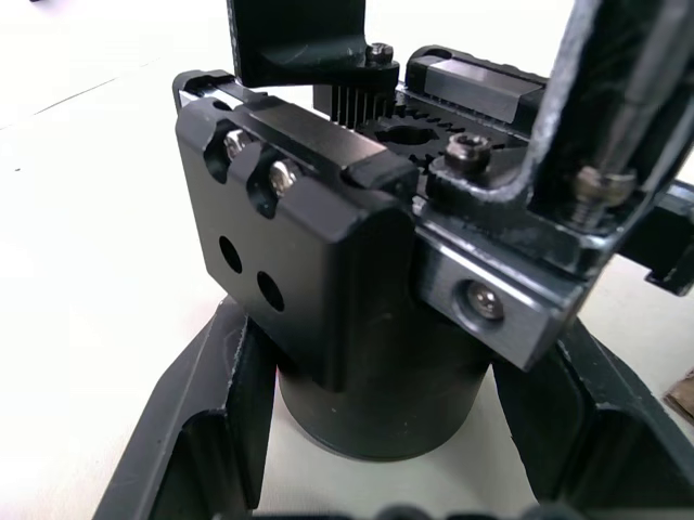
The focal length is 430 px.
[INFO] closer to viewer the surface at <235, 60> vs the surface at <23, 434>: the surface at <235, 60>
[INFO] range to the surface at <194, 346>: 6.8cm
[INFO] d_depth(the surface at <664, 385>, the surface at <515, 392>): 2.7cm
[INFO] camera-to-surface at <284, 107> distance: 6.1cm
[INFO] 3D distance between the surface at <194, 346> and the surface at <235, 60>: 4.5cm
